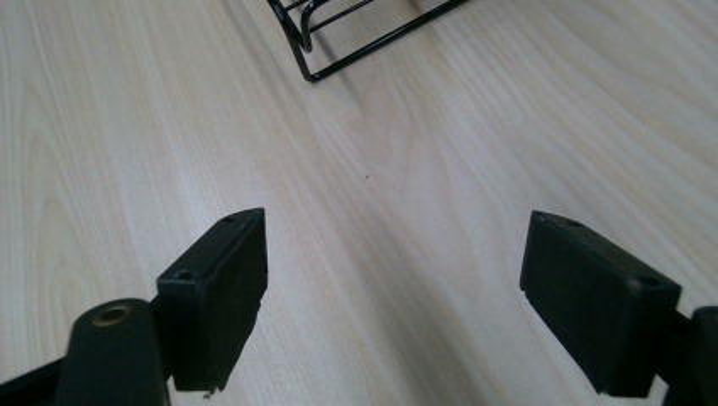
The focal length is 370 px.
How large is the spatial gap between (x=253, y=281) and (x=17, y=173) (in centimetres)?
20.6

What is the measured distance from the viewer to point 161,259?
0.177 meters

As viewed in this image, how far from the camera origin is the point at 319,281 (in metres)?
0.164

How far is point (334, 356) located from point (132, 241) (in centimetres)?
11.5

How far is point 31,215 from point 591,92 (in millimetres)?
294

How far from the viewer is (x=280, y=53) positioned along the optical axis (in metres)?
0.208

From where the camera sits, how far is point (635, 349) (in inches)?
2.60

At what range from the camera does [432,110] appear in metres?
0.184

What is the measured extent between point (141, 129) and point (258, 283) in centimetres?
16.0

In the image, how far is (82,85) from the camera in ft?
0.724

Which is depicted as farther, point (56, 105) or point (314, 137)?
point (56, 105)

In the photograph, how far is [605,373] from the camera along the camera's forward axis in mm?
70

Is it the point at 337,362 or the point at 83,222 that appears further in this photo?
the point at 83,222

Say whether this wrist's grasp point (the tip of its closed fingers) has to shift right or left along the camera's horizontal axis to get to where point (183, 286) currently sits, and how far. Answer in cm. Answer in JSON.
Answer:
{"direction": "left", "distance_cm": 3.9}

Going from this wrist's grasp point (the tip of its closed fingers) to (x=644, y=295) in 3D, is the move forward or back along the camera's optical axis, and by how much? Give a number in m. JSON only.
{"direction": "back", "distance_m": 0.049}

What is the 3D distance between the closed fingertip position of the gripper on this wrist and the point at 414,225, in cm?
5.7

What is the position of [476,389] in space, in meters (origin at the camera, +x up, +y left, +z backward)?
(-0.073, -0.046, -0.142)

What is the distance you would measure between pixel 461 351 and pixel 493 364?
1.3 centimetres

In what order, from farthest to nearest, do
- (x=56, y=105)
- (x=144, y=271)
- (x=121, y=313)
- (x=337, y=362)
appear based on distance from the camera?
1. (x=56, y=105)
2. (x=144, y=271)
3. (x=337, y=362)
4. (x=121, y=313)

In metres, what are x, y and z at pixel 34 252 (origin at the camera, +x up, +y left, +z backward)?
(-0.026, 0.165, -0.187)

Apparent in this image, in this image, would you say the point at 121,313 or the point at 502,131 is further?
the point at 502,131

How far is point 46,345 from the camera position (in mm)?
170

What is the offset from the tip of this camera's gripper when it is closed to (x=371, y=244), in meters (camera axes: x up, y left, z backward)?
(-0.012, 0.003, -0.054)

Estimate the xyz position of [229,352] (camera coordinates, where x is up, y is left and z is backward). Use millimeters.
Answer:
(-31, 26, -75)

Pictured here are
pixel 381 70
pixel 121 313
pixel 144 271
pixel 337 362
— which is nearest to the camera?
pixel 121 313

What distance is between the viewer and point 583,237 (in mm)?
80

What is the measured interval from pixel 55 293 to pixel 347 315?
14.5cm
